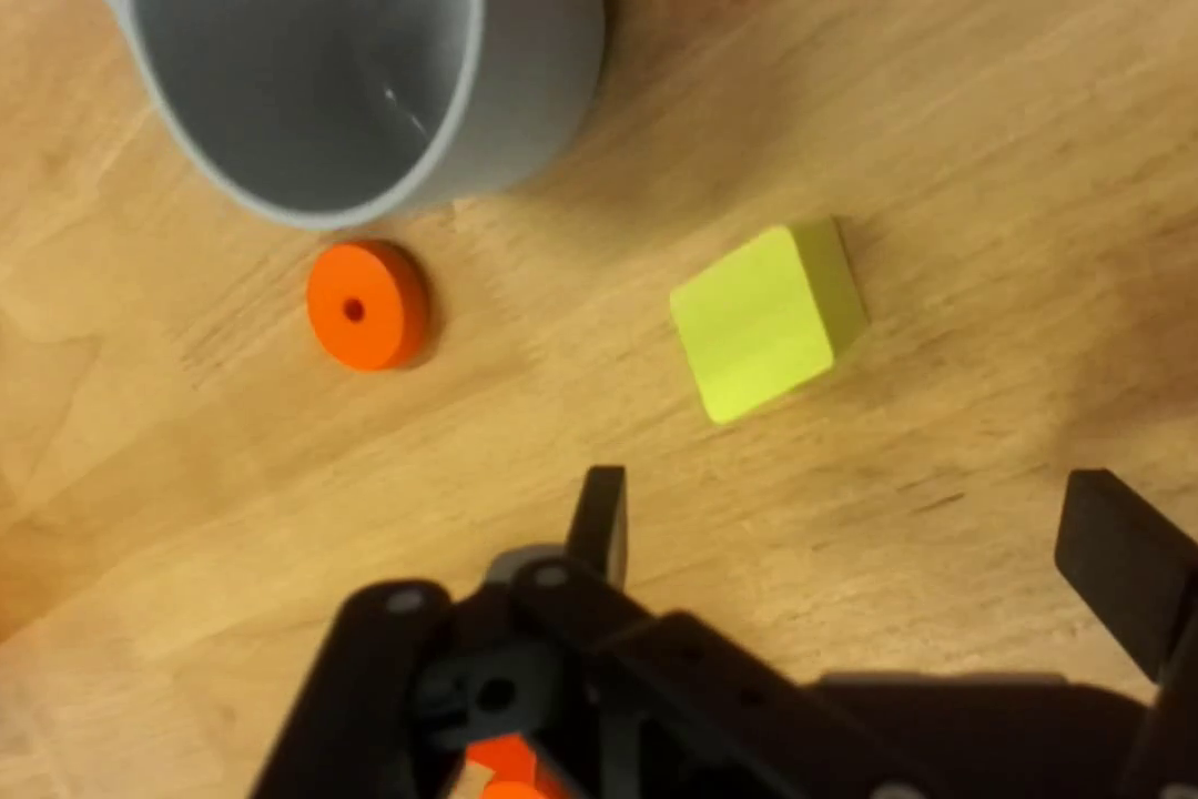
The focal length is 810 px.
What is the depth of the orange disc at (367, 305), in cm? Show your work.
Actual size ≈ 3.5 cm
Edge pixels: (367, 242), (367, 370)
Size in pixels = 370 − 242 = 128 px
Distance = focal length × actual size ÷ size in pixels = 810 × 3.5 ÷ 128 = 22.1 cm
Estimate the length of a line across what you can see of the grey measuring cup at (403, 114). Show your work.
Actual size ≈ 8.5 cm
Edge pixels: (162, 114), (584, 114)
Size in pixels = 584 − 162 = 422 px
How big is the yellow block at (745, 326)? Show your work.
Actual size ≈ 3.8 cm
Edge pixels: (688, 357), (848, 273)
Size in pixels = √((848 − 688)² + (357 − 273)²) = 181 px
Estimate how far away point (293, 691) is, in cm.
29.8
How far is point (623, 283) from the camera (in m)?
0.200
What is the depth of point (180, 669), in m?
0.323
